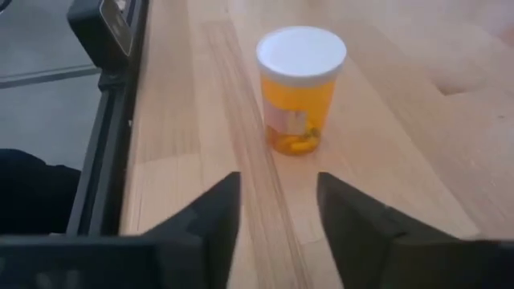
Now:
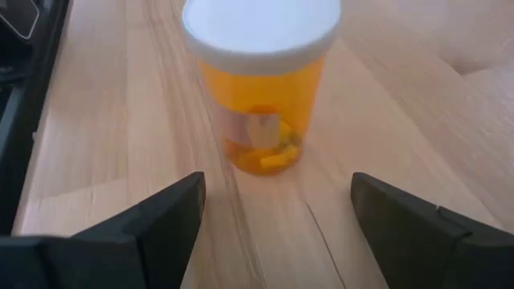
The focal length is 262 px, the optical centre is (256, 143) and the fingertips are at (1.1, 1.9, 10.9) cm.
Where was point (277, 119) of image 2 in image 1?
[305, 116]
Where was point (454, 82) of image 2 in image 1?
[438, 100]
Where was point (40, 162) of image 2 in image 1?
[140, 138]
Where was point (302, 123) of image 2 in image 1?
[320, 123]
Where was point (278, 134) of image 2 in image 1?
[304, 127]
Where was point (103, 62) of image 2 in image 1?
[176, 74]
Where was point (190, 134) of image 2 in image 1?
[242, 126]
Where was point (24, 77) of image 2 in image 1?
[124, 82]
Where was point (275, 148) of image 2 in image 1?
[302, 137]
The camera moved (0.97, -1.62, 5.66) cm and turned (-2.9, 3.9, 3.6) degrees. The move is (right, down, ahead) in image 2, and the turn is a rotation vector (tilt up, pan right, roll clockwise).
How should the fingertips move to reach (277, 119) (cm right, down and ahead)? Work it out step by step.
Match in image 1: (305, 116)
Lens distortion: small
Without the rotation = (305, 116) rotated by (2.9, -3.9, -3.6) degrees = (285, 100)
Parallax in y = 100 − 119 = -19 px
Pixels from centre = 100 − 143 = -43 px
Depth = (focal length × move down − pixels from centre × move ahead) ÷ parallax = (262 × (-1.62) − (-43) × 5.66) ÷ (-19) = (-424.44 − (-243.38)) ÷ (-19) = -181.06 ÷ (-19) = 9.5 cm
Right of the camera = (x − centre x) × depth ÷ focal length = (277 − 256) × 9.5 ÷ 262 = 0.8 cm
Down from the camera = (y − centre y) × depth ÷ focal length = (119 − 143) × 9.5 ÷ 262 = -0.9 cm
From the fingertips = (right, down, depth) − fingertips = (0.8, -0.9, 9.5) − (1.1, 1.9, 10.9) = (-0.3, -2.8, -1.4) cm
Would closing now pinch that exact spot? no
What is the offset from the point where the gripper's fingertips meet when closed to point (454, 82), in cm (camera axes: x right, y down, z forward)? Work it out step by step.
Match in image 1: (438, 100)
Lens distortion: small
Without the rotation = (438, 100) rotated by (2.9, -3.9, -3.6) degrees = (411, 78)
Parallax in x = 411 − 454 = -43 px
Pixels from centre = 411 − 256 = 155 px
Depth = (focal length × move right − pixels from centre × move ahead) ÷ parallax = (262 × 0.97 − 155 × 5.66) ÷ (-43) = (254.14 − 877.3) ÷ (-43) = -623.16 ÷ (-43) = 14.5 cm
Right of the camera ≈ 11.1 cm
Down from the camera ≈ -3.5 cm
From the fingertips = (right, down, depth) − fingertips = (11.1, -3.5, 14.5) − (1.1, 1.9, 10.9) = (10.0, -5.4, 3.6) cm
Would closing now pinch that exact spot? no
